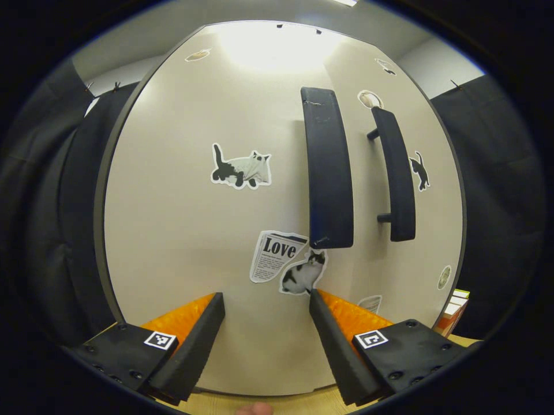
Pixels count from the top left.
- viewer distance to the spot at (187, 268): 15 centimeters
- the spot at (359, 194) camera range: 17 centimeters
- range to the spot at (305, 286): 16 centimeters
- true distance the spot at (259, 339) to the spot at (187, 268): 12 centimeters
